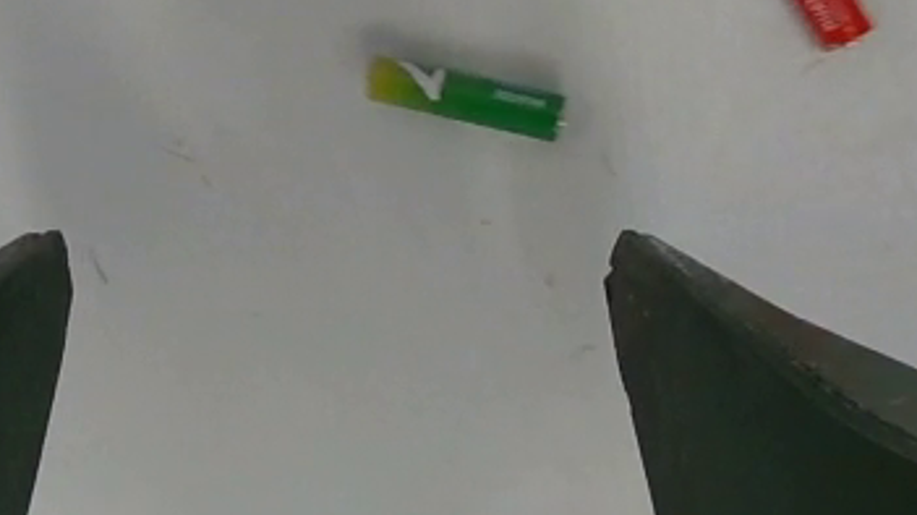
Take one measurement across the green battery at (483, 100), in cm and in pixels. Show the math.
Physical size: about 4.3 cm
Opposite edges: (367, 73), (560, 119)
Size in pixels = sqrt((560 - 367)^2 + (119 - 73)^2) = 198 px
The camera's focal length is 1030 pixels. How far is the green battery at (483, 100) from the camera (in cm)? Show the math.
Depth = focal length * physical size / size in pixels = 1030 * 4.3 / 198 = 22.4 cm
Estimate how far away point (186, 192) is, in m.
0.253
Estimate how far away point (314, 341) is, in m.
0.248
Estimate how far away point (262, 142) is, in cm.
24.5
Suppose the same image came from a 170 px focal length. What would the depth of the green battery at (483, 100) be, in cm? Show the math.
Depth = focal length * physical size / size in pixels = 170 * 4.3 / 198 = 3.7 cm
